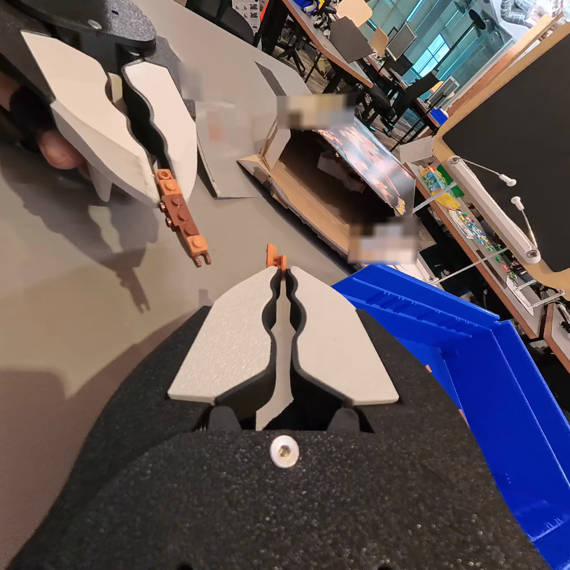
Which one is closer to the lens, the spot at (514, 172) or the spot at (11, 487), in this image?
The spot at (11, 487).
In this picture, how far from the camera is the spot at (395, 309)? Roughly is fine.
Approximately 29cm.
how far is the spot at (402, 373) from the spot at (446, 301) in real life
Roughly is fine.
Approximately 26cm.
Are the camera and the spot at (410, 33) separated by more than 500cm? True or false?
False.
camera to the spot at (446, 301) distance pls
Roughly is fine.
Approximately 28cm.
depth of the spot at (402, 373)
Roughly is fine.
Approximately 7cm.
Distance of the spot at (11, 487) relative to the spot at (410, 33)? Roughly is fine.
Approximately 496cm.
